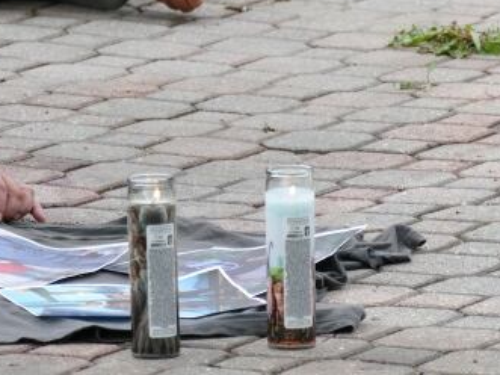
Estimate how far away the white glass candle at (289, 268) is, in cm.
592.5
